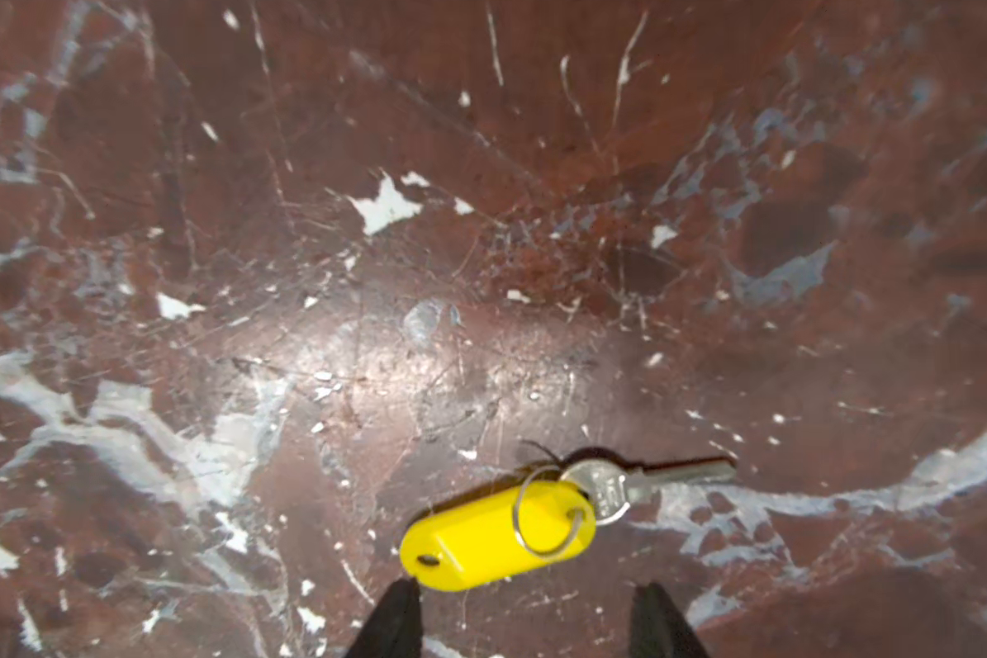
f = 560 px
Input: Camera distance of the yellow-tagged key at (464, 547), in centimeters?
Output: Roughly 13.0 cm from the viewpoint.
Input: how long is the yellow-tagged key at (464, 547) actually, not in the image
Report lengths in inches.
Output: It's about 1.9 in long.
